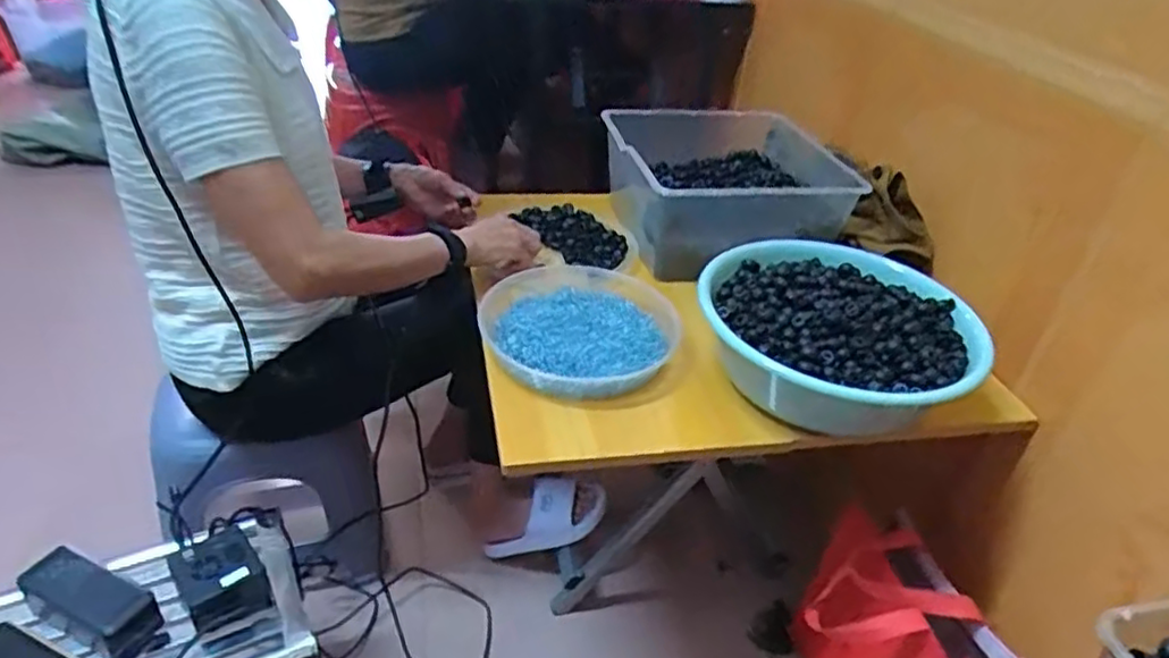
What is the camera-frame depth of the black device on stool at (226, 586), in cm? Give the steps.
Edge pixels: (208, 535), (245, 619)
Actual size across the view: about 9.1 cm
Size in the image = sqrt((245 - 208)^2 + (619 - 535)^2) = 92 px
Focal length: about 740 px
Depth = focal length * actual size / size in the image = 740 * 9.1 / 92 = 73.2 cm
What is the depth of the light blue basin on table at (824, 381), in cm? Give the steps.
Edge pixels: (696, 292), (993, 366)
Actual size across the view: about 33.3 cm
Size in the image = sqrt((993 - 696)^2 + (366 - 292)^2) = 306 px
Depth = focal length * actual size / size in the image = 740 * 33.3 / 306 = 80.5 cm
